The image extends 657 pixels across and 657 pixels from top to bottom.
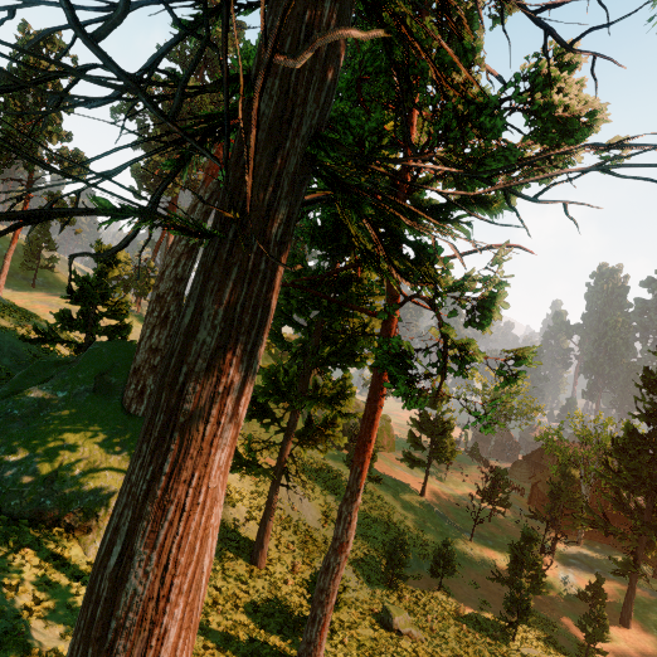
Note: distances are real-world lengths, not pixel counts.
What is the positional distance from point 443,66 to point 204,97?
1787 inches

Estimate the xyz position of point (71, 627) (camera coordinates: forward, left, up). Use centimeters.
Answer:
(1111, 739, -858)

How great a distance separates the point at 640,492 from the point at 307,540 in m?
27.0

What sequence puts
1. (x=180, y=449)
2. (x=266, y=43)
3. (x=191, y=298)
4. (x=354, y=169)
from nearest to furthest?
(x=266, y=43) < (x=180, y=449) < (x=191, y=298) < (x=354, y=169)

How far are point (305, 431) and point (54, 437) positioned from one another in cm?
1118

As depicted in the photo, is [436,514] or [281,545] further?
[436,514]

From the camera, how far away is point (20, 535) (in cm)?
1298

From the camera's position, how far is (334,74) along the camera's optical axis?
20.6ft

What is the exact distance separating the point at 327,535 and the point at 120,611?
979 inches

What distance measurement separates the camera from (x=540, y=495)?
172ft

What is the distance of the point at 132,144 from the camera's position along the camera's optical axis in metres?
6.02

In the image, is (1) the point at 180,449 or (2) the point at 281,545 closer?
(1) the point at 180,449

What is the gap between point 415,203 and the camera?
14404mm

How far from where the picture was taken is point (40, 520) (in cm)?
1367

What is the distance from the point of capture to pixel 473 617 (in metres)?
26.0

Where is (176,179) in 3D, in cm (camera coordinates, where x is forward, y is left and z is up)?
(4838, 1845, 1803)

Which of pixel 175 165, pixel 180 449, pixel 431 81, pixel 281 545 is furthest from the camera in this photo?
pixel 281 545

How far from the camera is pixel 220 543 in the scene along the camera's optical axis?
1917 cm

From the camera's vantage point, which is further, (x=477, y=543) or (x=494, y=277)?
(x=477, y=543)

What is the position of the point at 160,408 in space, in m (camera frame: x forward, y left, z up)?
(5.52, 2.36, -1.12)

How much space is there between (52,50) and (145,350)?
3214cm

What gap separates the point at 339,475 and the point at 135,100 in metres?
36.0

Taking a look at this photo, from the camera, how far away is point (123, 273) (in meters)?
45.8
